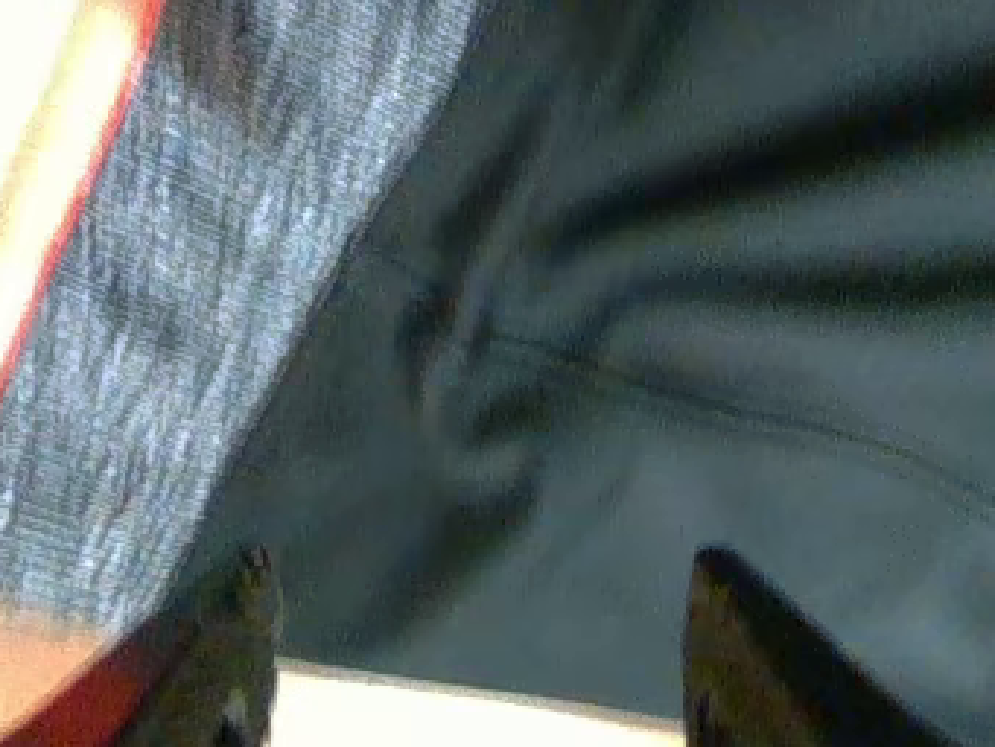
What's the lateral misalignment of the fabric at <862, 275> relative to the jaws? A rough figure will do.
Just about 7 centimetres right.
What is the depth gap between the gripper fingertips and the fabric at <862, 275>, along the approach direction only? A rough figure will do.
7 centimetres ahead.
